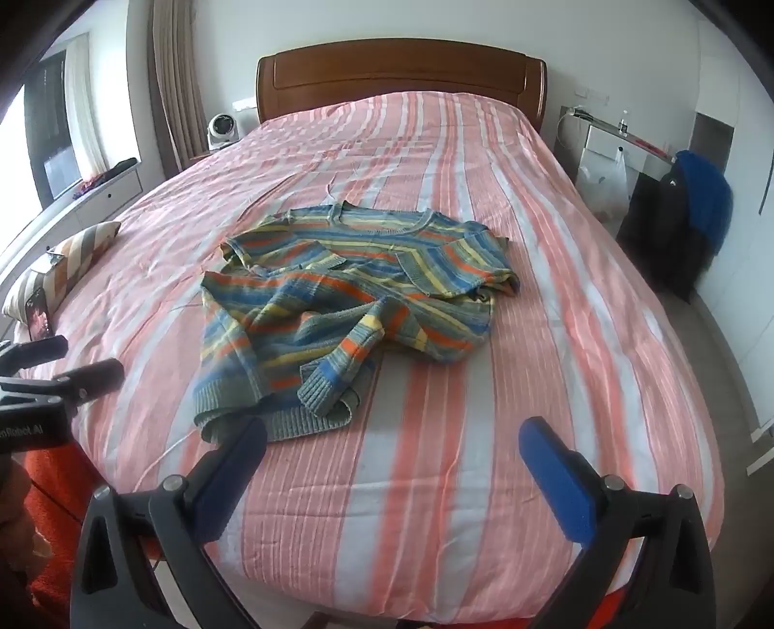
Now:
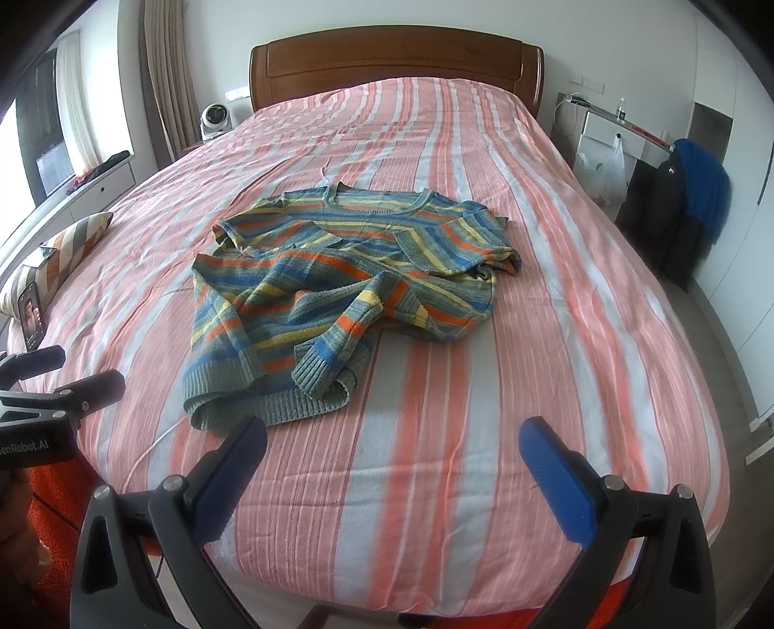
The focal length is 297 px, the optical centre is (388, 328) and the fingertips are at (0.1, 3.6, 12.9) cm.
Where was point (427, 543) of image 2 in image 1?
[423, 553]
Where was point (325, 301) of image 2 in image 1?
[330, 323]
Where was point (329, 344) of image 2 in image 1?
[333, 366]
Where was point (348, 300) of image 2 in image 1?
[351, 322]
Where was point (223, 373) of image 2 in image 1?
[233, 390]
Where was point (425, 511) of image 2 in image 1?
[422, 523]
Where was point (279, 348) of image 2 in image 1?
[286, 367]
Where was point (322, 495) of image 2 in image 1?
[325, 506]
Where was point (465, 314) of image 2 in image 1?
[463, 337]
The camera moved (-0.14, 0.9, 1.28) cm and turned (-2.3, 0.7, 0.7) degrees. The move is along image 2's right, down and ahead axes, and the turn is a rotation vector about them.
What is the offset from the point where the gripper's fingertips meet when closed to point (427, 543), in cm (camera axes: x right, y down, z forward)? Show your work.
Same point in image 1: (423, 553)
Lens distortion: too large to triangulate
Depth ≈ 15.3 cm
Right of the camera ≈ 2.5 cm
Down from the camera ≈ 13.8 cm
From the fingertips = (right, down, depth) - fingertips = (2.5, 13.8, 15.3) - (0.1, 3.6, 12.9) = (2.4, 10.2, 2.4) cm
Is that point where the fingertips would close? no
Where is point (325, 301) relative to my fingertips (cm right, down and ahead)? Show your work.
Same point in image 1: (330, 323)
Lens distortion: small
Corrected for the turn = (330, 323) rotated by (2.3, -0.7, -0.7) degrees = (326, 312)
Disparity in y = 312 - 301 = 11 px
Pixels from centre = 312 - 328 = -16 px
Depth = (focal length · move down - pixels from centre · move ahead) / disparity = (297 · 0.9 - (-16) · 1.28) / 11 = (267.3 - (-20.48)) / 11 = 287.78 / 11 = 26.2 cm
Right of the camera = (x - centre x) · depth / focal length = (325 - 388) · 26.2 / 297 = -5.6 cm
Down from the camera = (y - centre y) · depth / focal length = (301 - 328) · 26.2 / 297 = -2.4 cm
From the fingertips = (right, down, depth) - fingertips = (-5.6, -2.4, 26.2) - (0.1, 3.6, 12.9) = (-5.7, -6.0, 13.3) cm
Is that point where the fingertips would close? no
